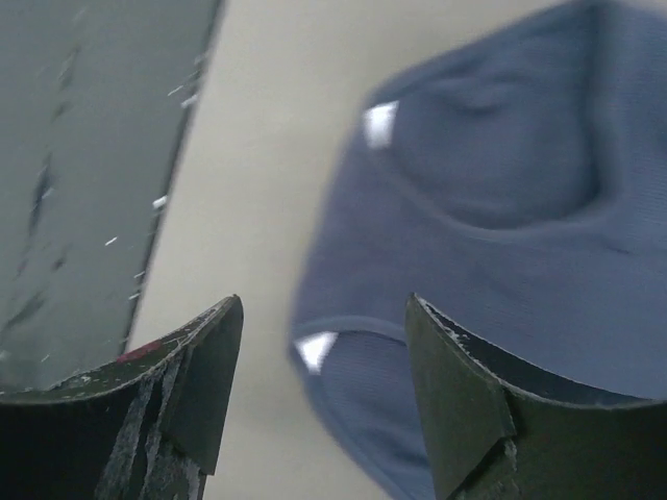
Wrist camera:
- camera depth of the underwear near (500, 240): 0.210 m
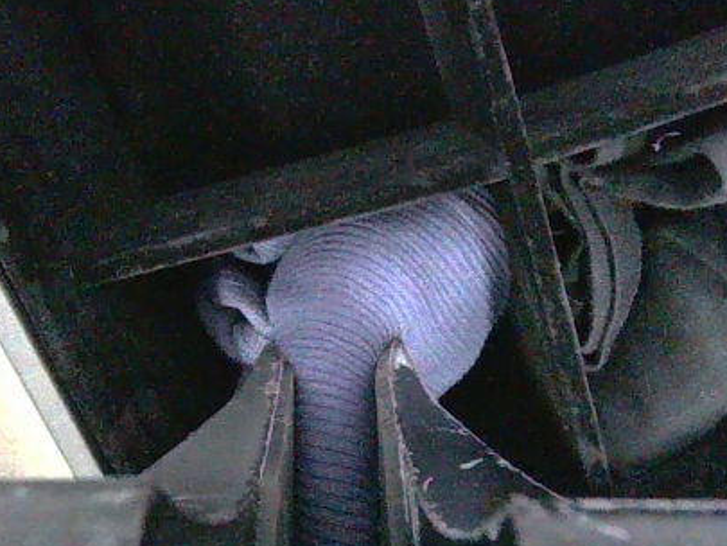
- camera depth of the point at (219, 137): 0.176 m
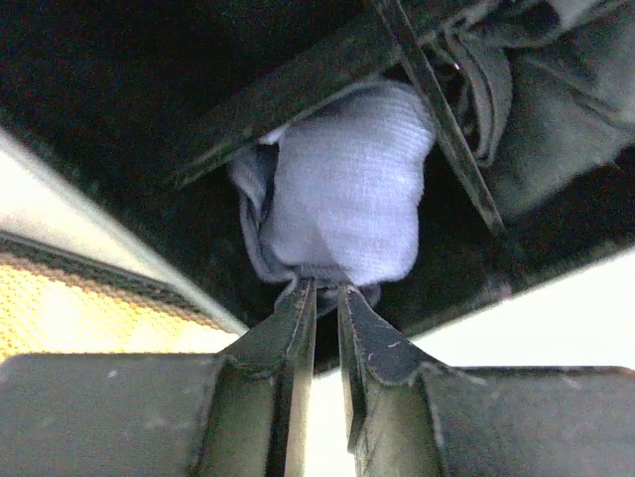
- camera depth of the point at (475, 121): 0.121 m
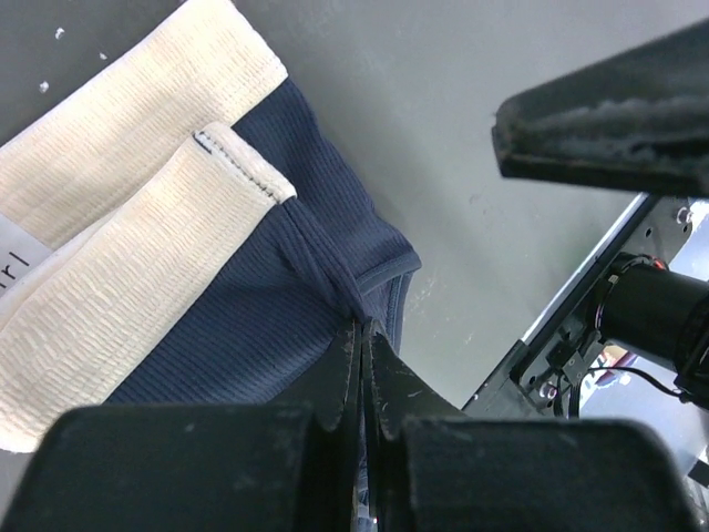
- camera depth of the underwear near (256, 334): 0.146 m
